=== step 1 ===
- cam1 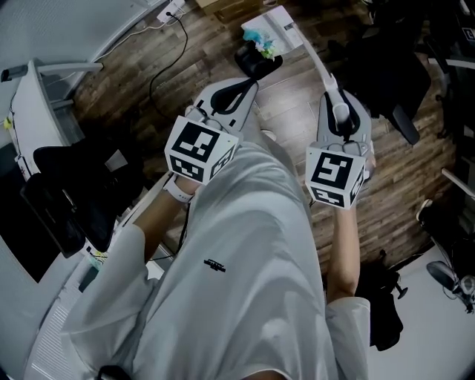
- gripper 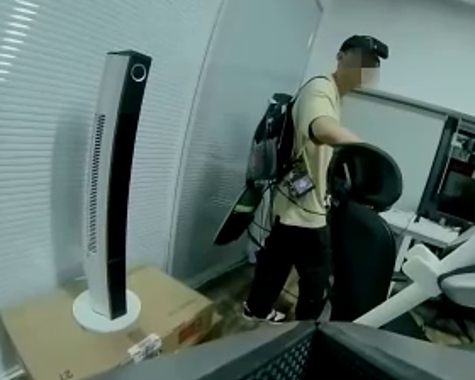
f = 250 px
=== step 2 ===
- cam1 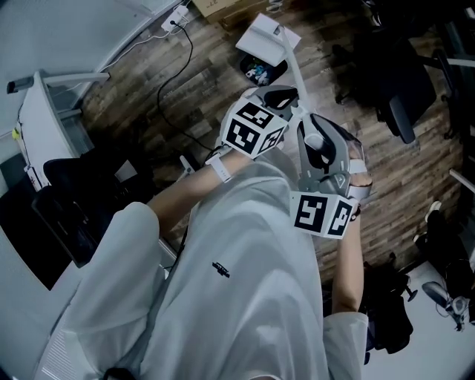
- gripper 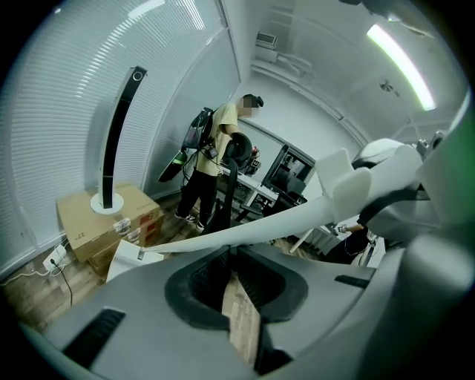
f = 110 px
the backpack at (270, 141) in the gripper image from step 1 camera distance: 1.14m.
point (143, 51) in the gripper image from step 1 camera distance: 1.01m.
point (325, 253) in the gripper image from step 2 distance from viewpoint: 2.24m.
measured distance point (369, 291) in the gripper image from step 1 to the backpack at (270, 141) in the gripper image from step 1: 0.78m.
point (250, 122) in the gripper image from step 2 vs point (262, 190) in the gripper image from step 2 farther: Point (250, 122) in the gripper image from step 2.
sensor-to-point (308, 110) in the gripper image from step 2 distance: 1.83m.
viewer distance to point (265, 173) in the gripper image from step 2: 2.47m.
